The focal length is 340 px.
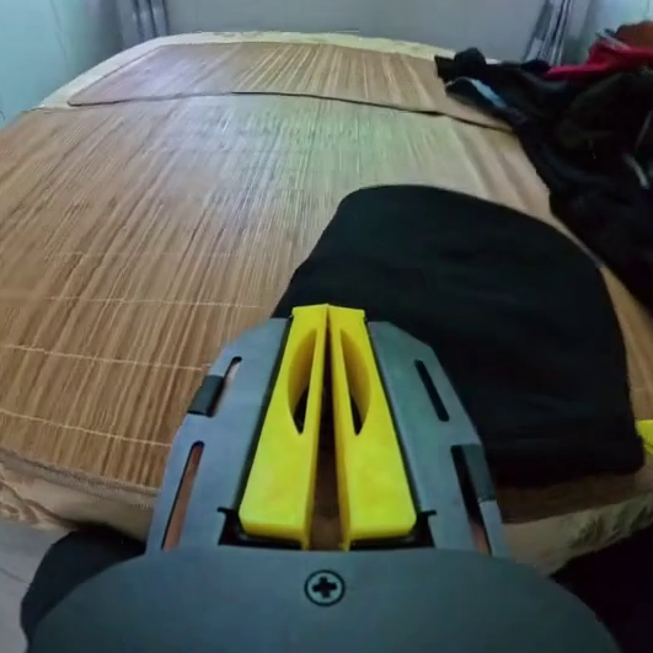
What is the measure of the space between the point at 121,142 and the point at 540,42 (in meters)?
2.595

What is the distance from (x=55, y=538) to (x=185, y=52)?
57.58 inches

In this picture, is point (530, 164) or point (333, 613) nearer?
point (333, 613)

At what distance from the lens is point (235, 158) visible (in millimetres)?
504

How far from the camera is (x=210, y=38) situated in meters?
1.142

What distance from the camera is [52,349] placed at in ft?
0.939

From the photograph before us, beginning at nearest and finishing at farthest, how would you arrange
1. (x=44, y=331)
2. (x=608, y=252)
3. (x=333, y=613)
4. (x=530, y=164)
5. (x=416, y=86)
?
(x=333, y=613) < (x=44, y=331) < (x=608, y=252) < (x=530, y=164) < (x=416, y=86)

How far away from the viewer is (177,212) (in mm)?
418

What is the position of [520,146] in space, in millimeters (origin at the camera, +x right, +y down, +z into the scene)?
(438, -400, 644)

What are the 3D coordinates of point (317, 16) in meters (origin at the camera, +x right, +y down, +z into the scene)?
(-0.053, -1.896, 1.612)

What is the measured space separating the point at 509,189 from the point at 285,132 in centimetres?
41.1

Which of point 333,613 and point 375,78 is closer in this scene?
point 333,613

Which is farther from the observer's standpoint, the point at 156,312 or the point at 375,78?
the point at 375,78

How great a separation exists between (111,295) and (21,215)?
0.995ft

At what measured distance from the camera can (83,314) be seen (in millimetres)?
315

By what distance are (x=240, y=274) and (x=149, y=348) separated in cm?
12.1

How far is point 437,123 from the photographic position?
65.2 cm

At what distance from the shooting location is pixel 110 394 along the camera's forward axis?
0.267 metres

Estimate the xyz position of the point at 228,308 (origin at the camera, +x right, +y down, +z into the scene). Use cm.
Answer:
(-9.6, -1.8, 33.1)

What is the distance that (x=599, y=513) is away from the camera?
24.5cm

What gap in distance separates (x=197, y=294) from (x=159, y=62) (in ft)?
3.742

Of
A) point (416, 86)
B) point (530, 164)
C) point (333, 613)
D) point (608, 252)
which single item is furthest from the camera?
point (416, 86)

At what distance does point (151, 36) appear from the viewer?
5.342 ft
